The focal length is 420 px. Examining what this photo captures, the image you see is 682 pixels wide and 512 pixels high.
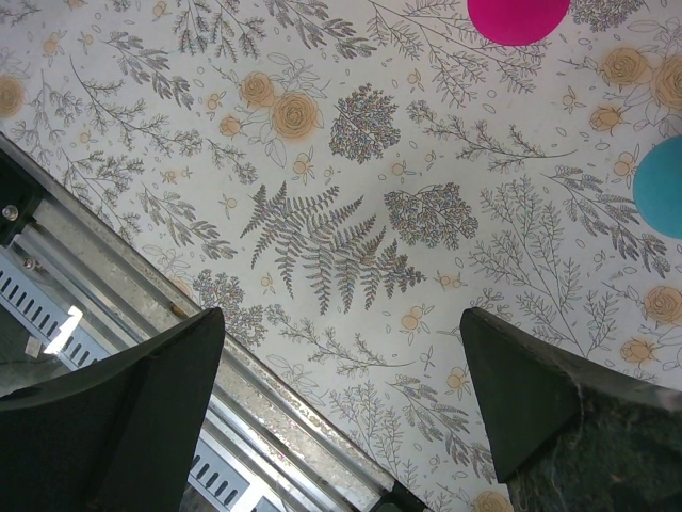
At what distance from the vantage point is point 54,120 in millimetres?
388

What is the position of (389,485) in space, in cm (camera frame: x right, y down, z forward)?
(3.7, 18.5, 34.1)

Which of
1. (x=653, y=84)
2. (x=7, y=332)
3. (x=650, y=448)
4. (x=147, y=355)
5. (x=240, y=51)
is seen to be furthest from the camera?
(x=7, y=332)

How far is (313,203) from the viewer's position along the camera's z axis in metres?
0.346

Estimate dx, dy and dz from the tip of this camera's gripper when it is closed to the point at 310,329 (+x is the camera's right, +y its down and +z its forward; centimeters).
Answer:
(-2.8, 3.8, 20.0)

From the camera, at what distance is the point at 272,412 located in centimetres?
35.7

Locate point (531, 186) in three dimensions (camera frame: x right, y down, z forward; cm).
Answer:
(14.2, -5.7, 31.5)

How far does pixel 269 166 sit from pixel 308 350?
158mm

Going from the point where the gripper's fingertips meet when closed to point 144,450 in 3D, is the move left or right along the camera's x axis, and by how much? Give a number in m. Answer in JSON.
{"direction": "left", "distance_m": 0.043}

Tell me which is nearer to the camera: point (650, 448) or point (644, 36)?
point (650, 448)

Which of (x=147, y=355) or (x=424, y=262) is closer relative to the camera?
(x=147, y=355)

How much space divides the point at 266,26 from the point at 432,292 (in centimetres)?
26.2

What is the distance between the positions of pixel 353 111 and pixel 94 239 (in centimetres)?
26.4

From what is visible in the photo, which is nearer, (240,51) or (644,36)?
(644,36)

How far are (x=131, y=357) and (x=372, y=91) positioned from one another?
296mm

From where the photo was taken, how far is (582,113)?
1.010ft

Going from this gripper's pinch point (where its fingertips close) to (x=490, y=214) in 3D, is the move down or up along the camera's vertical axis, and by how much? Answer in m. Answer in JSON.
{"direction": "up", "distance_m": 0.054}

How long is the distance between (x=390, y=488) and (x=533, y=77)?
1.126 feet

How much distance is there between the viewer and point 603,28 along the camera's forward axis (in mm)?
304

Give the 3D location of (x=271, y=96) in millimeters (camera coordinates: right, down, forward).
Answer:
(-62, -138, 350)

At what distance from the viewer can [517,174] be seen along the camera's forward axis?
1.040 ft

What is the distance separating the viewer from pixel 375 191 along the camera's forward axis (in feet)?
1.104

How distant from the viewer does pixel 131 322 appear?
379 millimetres

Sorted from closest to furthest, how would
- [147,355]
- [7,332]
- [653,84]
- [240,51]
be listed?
[147,355]
[653,84]
[240,51]
[7,332]

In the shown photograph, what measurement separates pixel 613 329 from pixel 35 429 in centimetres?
35.0

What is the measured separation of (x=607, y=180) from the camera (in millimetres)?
306

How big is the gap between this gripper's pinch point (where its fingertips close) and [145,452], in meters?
0.076
